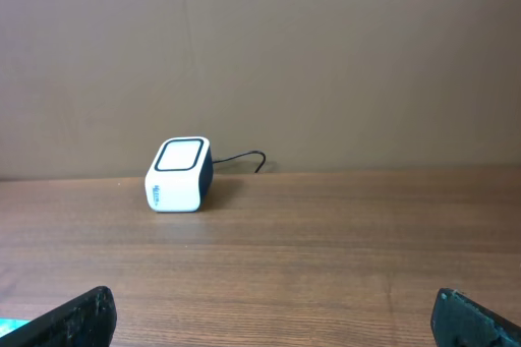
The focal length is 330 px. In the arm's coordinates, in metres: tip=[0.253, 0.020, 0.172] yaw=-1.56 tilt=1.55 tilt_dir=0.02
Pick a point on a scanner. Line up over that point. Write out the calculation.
Scanner: pixel (177, 175)
Where the gripper would land: below the picture
Offset right in the picture: about -0.164 m
Offset up in the picture: about 0.393 m
Picture right, in the arm's axes = (cos(yaw), sin(yaw)) = (cos(-1.56), sin(-1.56)) = (0.011, -1.000)
Picture up, in the arm's axes = (-sin(yaw), cos(yaw)) = (1.000, 0.011)
Move = offset right * picture right + offset up * picture up = -0.164 * (0.011, -1.000) + 0.393 * (1.000, 0.011) = (0.391, 0.168) m
New position = tip + move = (0.253, 0.020) + (0.391, 0.168) = (0.644, 0.188) m
Length of the move = sqrt(0.391^2 + 0.168^2) = 0.426 m
Lined up before the move (within 0.02 m)? 0.426 >= 0.02, so no
